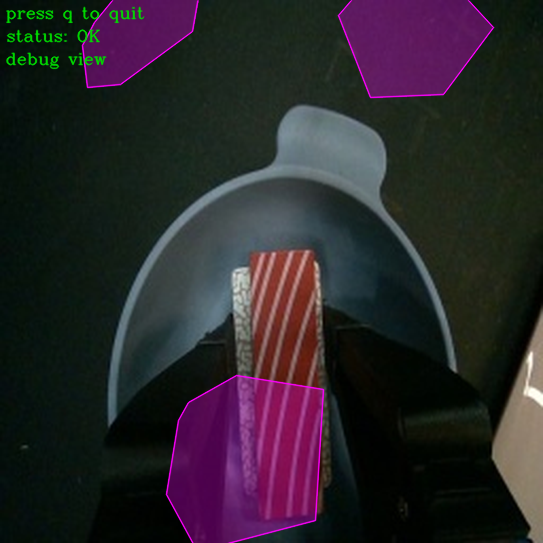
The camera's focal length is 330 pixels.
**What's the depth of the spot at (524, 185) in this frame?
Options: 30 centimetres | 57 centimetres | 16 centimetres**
16 centimetres

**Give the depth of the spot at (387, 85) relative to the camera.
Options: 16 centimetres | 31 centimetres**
16 centimetres

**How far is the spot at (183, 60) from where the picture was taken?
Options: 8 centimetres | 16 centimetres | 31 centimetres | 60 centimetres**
16 centimetres

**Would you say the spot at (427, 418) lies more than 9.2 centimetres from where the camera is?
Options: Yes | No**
No

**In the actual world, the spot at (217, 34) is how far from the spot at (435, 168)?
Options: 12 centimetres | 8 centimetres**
12 centimetres

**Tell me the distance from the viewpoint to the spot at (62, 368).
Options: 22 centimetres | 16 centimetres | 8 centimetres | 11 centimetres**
16 centimetres

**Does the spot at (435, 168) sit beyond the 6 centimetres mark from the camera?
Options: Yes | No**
Yes

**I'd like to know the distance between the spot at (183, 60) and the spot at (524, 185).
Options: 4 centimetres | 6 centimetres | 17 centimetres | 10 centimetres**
17 centimetres

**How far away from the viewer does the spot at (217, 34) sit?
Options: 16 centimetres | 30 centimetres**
16 centimetres

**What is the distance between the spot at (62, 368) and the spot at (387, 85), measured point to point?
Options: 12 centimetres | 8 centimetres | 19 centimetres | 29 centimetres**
19 centimetres

